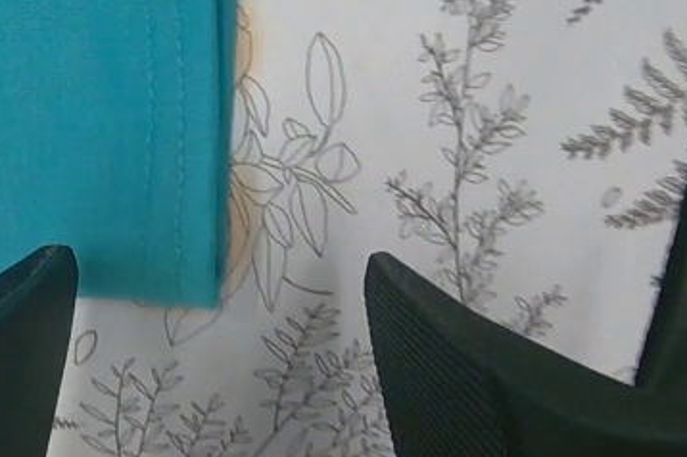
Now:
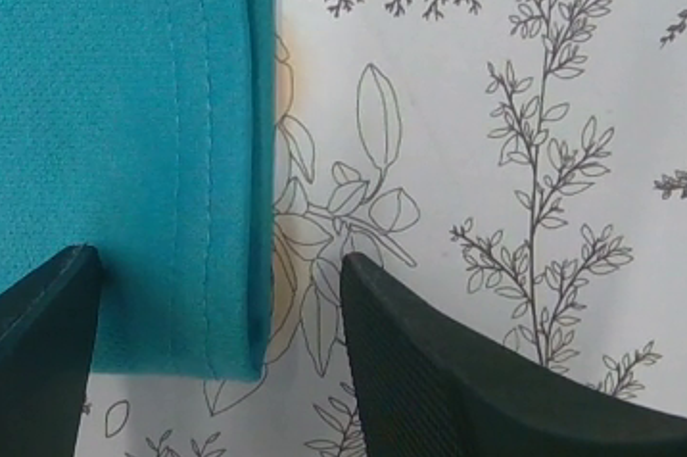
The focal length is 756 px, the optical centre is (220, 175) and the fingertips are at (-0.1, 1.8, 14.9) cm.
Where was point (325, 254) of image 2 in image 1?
[276, 201]
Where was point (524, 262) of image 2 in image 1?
[450, 211]
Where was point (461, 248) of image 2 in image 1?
[395, 198]
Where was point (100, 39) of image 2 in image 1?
[82, 3]
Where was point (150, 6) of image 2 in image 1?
out of view
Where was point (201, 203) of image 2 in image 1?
[168, 149]
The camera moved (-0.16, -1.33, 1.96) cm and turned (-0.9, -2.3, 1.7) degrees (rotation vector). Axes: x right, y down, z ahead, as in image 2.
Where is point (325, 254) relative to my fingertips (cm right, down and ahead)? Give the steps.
Match in image 1: (276, 201)
Lens distortion: small
With the camera's turn undone = (276, 201) rotated by (0.9, 2.3, -1.7) degrees = (307, 187)
Disparity in y = 187 - 254 = -67 px
Pixels from centre = 187 - 175 = 12 px
Depth = (focal length · move down - pixels from centre · move ahead) / disparity = (756 · (-1.33) - 12 · 1.96) / (-67) = (-1005.48 - 23.52) / (-67) = -1029 / (-67) = 15.4 cm
Right of the camera = (x - centre x) · depth / focal length = (325 - 220) · 15.4 / 756 = 2.1 cm
Down from the camera = (y - centre y) · depth / focal length = (254 - 175) · 15.4 / 756 = 1.6 cm
Offset = (right, down, depth) - fingertips = (2.1, 1.6, 15.4) - (-0.1, 1.8, 14.9) = (2.2, -0.2, 0.5) cm
Would the fingertips close on that exact spot? maybe
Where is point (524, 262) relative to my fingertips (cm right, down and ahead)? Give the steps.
Match in image 1: (450, 211)
Lens distortion: small
With the camera's turn undone = (450, 211) rotated by (0.9, 2.3, -1.7) degrees = (484, 192)
Disparity in y = 192 - 262 = -70 px
Pixels from centre = 192 - 175 = 17 px
Depth = (focal length · move down - pixels from centre · move ahead) / disparity = (756 · (-1.33) - 17 · 1.96) / (-70) = (-1005.48 - 33.32) / (-70) = -1038.8 / (-70) = 14.8 cm
Right of the camera = (x - centre x) · depth / focal length = (524 - 220) · 14.8 / 756 = 6.0 cm
Down from the camera = (y - centre y) · depth / focal length = (262 - 175) · 14.8 / 756 = 1.7 cm
Offset = (right, down, depth) - fingertips = (6.0, 1.7, 14.8) - (-0.1, 1.8, 14.9) = (6.1, -0.1, -0.1) cm
Would the fingertips close on that exact spot? no
